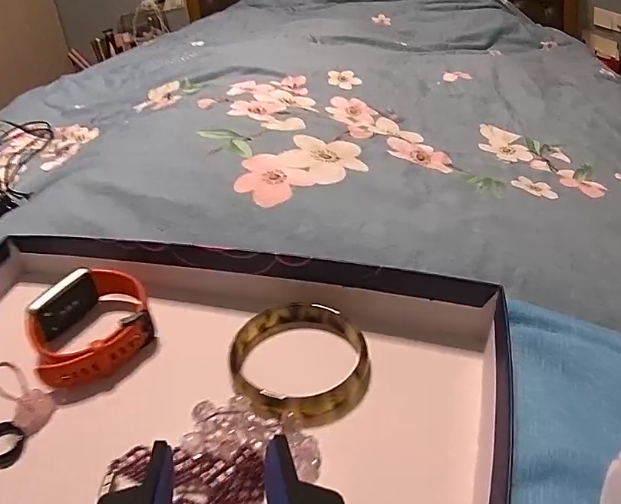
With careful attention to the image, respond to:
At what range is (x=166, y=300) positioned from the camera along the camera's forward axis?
0.811ft

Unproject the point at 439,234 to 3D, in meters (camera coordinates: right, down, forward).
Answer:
(0.114, -0.018, 0.408)

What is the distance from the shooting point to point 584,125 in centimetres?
75.3

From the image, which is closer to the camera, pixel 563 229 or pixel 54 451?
pixel 54 451

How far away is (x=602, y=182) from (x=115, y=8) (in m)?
2.612

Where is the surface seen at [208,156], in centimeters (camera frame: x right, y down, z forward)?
(-10.8, -10.7, 50.4)

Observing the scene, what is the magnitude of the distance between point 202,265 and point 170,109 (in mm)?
467

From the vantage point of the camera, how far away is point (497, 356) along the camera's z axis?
0.183 m

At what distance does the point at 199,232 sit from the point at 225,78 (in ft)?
1.452

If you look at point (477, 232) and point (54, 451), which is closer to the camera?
point (54, 451)

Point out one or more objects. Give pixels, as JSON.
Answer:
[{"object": "clear beaded bracelet", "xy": [252, 430]}, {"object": "dark red beaded bracelet", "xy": [206, 492]}]

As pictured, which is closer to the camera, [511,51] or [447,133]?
[447,133]

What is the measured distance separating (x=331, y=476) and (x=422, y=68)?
0.972 meters

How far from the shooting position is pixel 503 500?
0.405ft

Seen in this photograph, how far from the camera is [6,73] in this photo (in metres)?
2.126

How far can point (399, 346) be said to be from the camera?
21.5 cm

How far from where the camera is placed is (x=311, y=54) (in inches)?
36.28

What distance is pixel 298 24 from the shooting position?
1274mm
